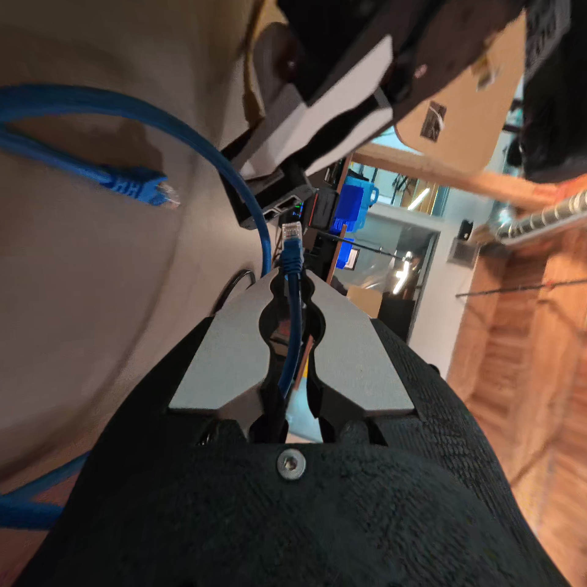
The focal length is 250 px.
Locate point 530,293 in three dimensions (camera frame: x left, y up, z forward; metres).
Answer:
(-3.029, 0.002, 3.146)

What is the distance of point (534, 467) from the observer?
2.373 m

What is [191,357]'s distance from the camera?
80 millimetres

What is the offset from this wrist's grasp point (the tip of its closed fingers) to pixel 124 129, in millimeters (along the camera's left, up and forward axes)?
(71, 56, -49)

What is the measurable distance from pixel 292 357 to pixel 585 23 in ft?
0.570

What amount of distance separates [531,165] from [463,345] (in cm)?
438.0

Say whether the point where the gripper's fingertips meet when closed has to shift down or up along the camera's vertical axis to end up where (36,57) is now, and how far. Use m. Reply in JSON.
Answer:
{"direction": "up", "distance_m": 0.055}

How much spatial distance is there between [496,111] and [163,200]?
70.9 centimetres

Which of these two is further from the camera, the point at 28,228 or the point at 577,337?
the point at 577,337

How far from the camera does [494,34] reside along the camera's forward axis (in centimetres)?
12.4

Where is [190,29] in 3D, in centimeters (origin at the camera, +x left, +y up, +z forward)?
(5.1, 13.2, 12.3)

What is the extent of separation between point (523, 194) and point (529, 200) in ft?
0.357

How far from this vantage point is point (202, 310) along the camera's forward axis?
234 mm

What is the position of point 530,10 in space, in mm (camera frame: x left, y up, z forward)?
(-106, 126, 110)

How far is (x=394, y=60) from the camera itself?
11.6cm

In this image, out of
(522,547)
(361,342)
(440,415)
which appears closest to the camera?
(522,547)

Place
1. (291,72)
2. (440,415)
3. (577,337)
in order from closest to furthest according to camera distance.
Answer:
1. (440,415)
2. (291,72)
3. (577,337)

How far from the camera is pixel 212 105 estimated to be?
0.157 m

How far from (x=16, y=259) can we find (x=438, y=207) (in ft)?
16.132

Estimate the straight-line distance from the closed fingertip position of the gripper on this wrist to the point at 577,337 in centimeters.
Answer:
363.9

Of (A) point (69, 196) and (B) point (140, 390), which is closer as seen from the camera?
(B) point (140, 390)

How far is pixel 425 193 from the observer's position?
4219mm

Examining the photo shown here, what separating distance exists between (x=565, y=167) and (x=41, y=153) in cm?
18.7

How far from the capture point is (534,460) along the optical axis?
2.378m

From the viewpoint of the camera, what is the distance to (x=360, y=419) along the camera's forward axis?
0.207ft

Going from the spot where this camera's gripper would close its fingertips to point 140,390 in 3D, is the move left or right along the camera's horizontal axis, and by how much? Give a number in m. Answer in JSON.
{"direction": "left", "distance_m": 0.043}

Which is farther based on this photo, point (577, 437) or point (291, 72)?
point (577, 437)
